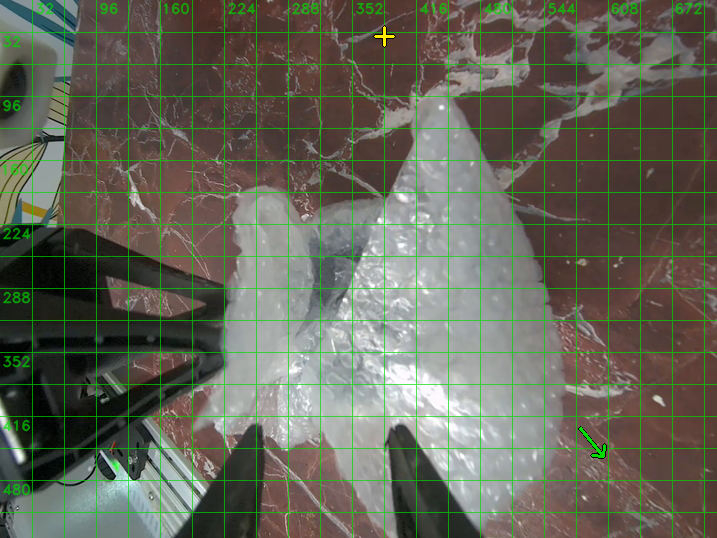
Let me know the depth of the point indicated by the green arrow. 0.196 metres
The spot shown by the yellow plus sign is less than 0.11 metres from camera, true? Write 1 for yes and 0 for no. 0
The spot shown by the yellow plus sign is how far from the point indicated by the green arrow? 0.287 metres
